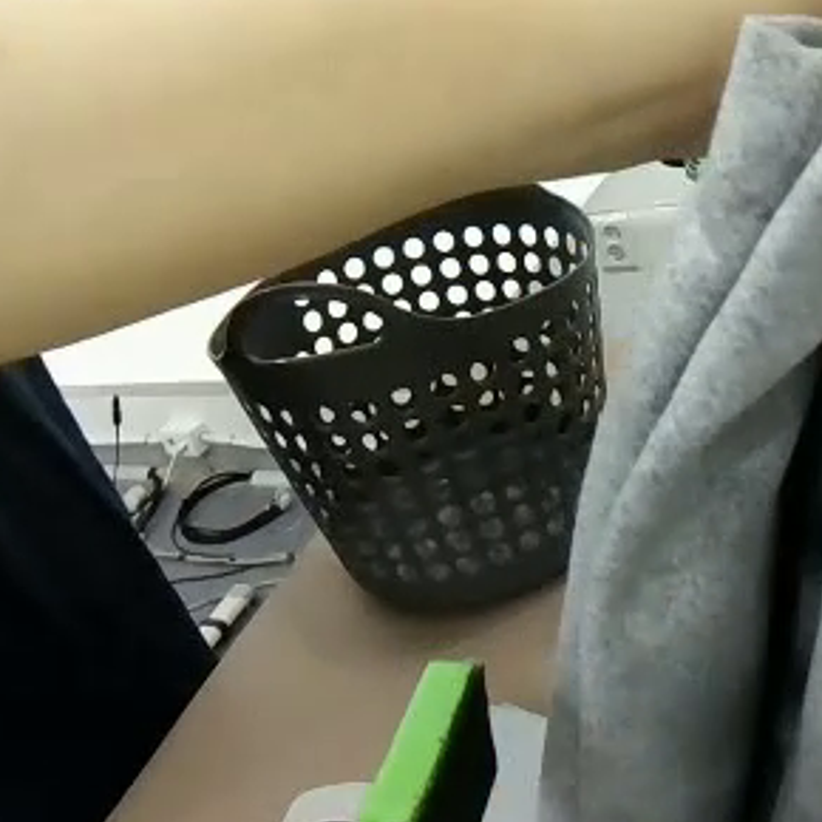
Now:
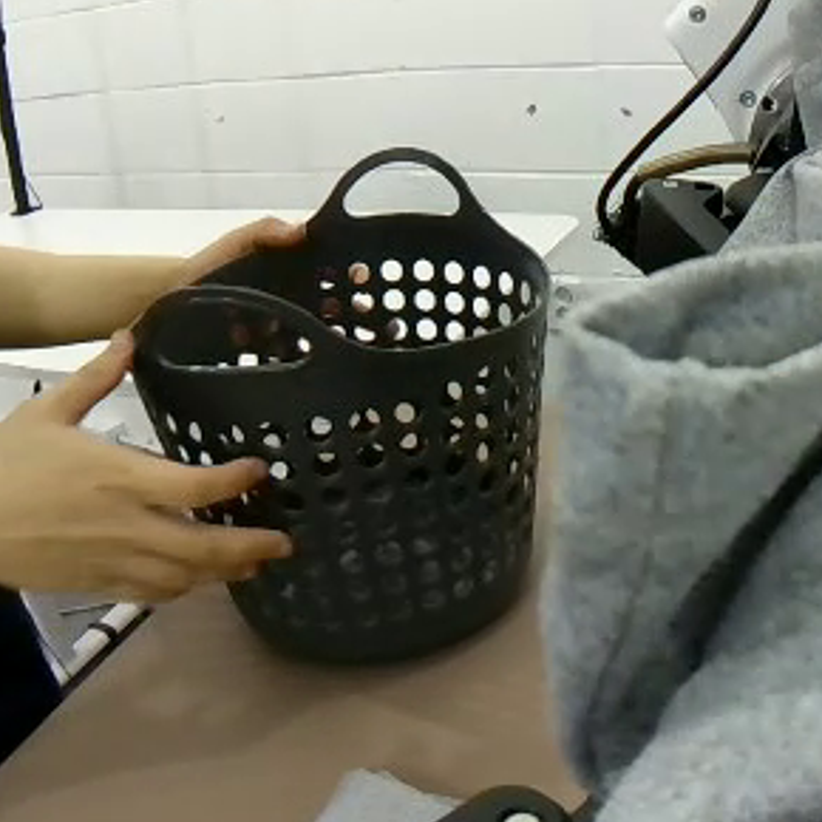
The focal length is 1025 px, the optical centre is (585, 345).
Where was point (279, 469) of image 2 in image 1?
[369, 440]
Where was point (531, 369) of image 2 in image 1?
[589, 314]
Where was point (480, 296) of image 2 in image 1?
[530, 252]
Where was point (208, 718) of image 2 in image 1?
[337, 680]
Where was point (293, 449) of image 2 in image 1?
[380, 420]
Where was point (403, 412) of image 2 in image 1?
[477, 371]
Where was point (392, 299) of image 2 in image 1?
[449, 267]
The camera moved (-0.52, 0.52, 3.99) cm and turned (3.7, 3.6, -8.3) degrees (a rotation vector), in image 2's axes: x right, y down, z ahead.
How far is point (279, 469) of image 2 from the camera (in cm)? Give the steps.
Same point in image 1: (369, 440)
Lens distortion: too large to triangulate
Depth by eye ≈ 49.3 cm
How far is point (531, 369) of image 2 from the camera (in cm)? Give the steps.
Same point in image 1: (589, 314)
Lens distortion: small
Without the rotation = (589, 314) rotated by (-3.7, -3.6, 8.3) degrees = (524, 376)
Shift in x = 524 - 531 = -7 px, too small to triangulate
Depth by eye ≈ 55.7 cm
